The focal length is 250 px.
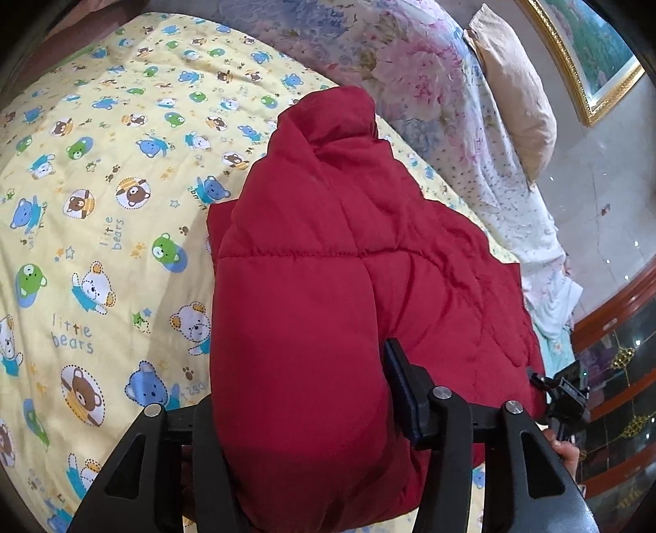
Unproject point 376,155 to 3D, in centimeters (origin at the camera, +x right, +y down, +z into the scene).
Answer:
(3.4, -8.7, 17.1)

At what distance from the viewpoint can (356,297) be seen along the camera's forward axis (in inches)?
4.25

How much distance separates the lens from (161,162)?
6.65 inches

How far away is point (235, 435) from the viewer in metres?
0.060

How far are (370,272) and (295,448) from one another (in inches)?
3.68

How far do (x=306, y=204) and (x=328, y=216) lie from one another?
12mm

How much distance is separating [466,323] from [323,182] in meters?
0.147

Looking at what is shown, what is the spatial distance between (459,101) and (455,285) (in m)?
0.511

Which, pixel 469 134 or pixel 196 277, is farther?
pixel 469 134

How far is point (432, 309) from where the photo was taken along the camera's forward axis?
162mm

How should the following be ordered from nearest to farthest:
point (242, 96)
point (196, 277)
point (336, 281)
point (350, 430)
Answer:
point (350, 430) < point (336, 281) < point (196, 277) < point (242, 96)

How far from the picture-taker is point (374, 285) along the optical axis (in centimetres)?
13.3

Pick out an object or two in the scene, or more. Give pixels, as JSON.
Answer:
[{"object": "sheet", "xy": [94, 213]}]

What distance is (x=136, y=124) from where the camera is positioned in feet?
0.538

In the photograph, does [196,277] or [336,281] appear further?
[196,277]

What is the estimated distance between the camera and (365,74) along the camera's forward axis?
1.330 feet

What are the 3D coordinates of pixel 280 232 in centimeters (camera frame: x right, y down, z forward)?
(-2.1, -1.7, 10.6)

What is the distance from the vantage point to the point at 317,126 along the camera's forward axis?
15.2 cm
